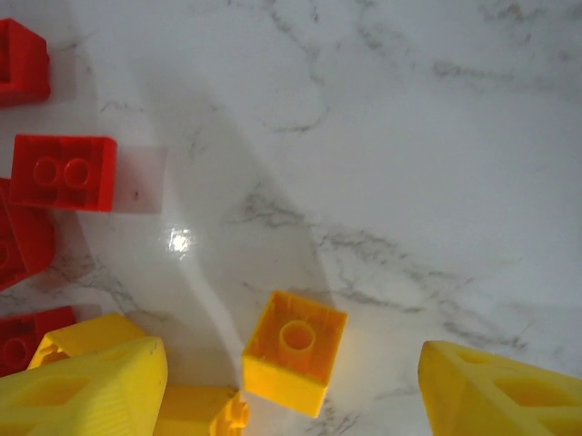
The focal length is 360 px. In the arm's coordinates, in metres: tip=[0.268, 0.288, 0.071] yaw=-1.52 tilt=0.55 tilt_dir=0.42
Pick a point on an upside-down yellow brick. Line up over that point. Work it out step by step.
Upside-down yellow brick: at (293, 350)
Where the gripper would land: (317, 326)
Error right in the image ≈ -0.007 m
Error up in the image ≈ -0.007 m
Image right, in the arm's axes = (cos(yaw), sin(yaw)) = (cos(-1.52), sin(-1.52)) = (0.051, -0.999)
Image up, in the arm's axes = (-sin(yaw), cos(yaw)) = (0.999, 0.051)
Move = error right · image right + error up · image up = -0.007 · (0.051, -0.999) + (-0.007) · (0.999, 0.051) = (-0.007, 0.007) m
Goal = tip + move = (0.268, 0.288) + (-0.007, 0.007) = (0.261, 0.295) m
Distance to move = √((-0.007)² + 0.007²) = 0.010 m
Lined up before the move (within 0.02 m)? 0.010 < 0.02, so yes
